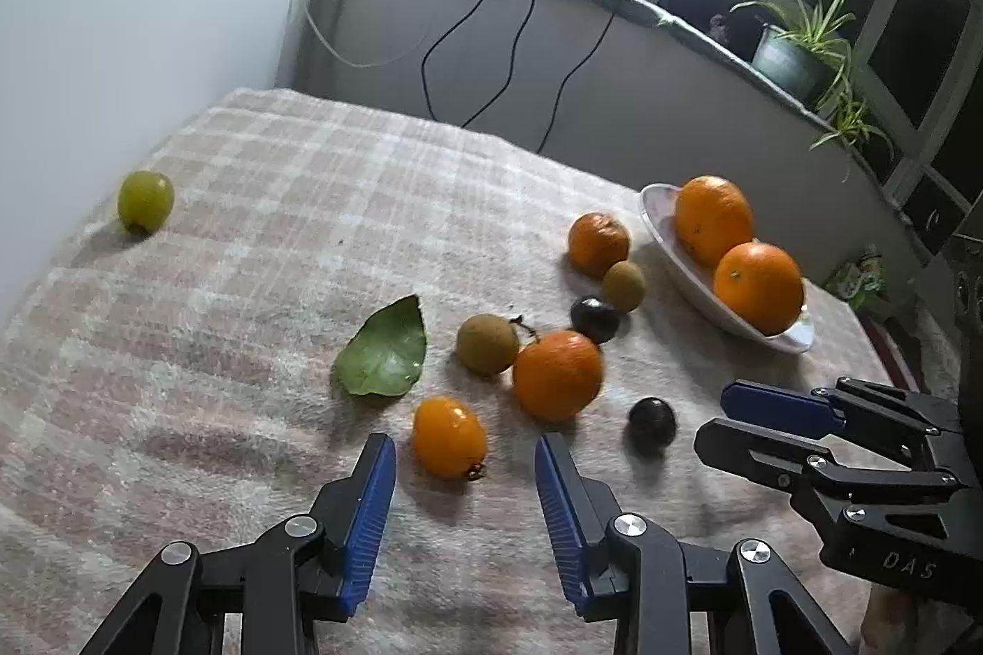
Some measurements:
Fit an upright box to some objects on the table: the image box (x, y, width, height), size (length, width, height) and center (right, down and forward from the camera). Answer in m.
dark purple grape: [627, 397, 50, 59], [0.023, 0.011, 0.018], [0.071, 0.044, 0.180] m

